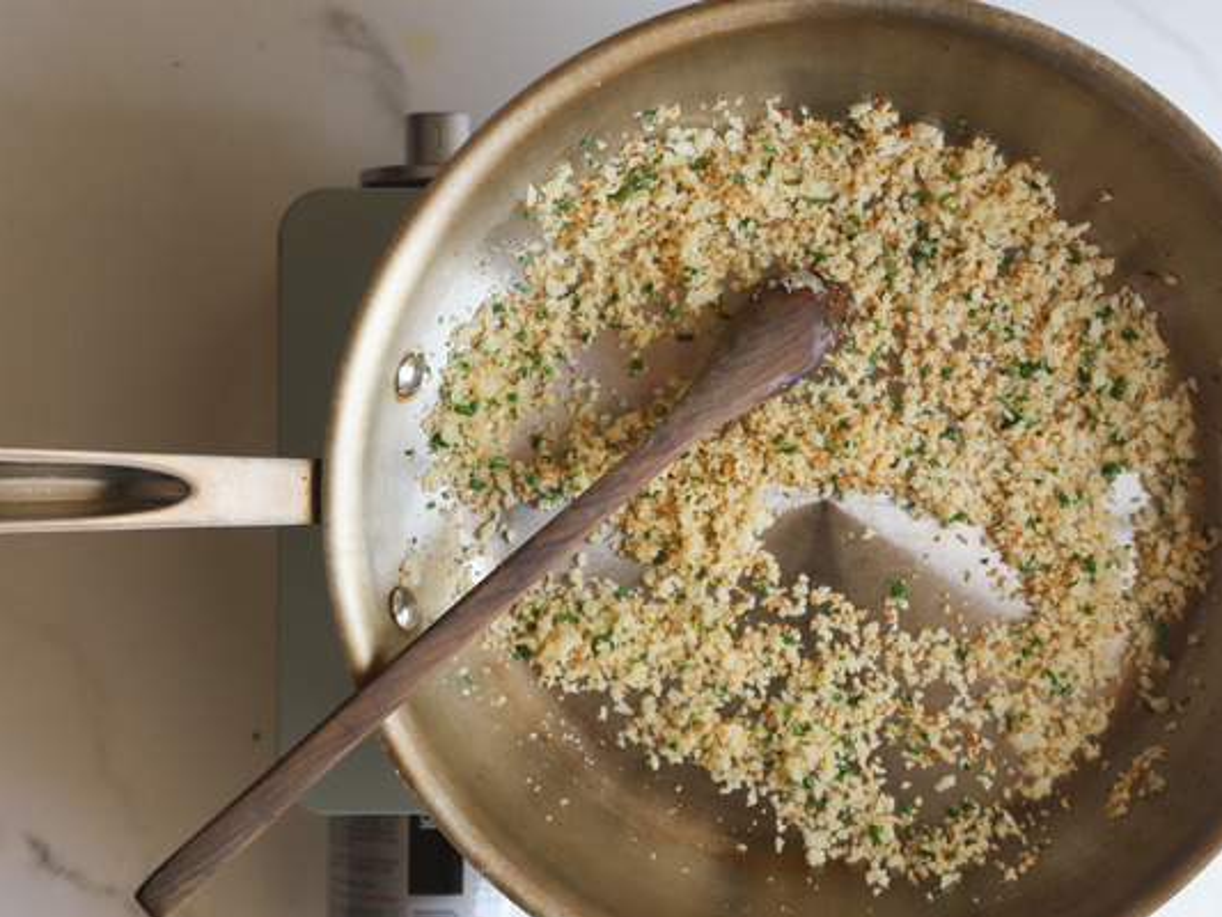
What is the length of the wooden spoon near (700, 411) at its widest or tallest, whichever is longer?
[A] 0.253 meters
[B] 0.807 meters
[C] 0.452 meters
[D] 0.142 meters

A

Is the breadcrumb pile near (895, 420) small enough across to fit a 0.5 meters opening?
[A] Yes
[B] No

A

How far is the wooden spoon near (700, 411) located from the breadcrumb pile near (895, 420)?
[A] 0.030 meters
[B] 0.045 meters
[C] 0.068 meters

C

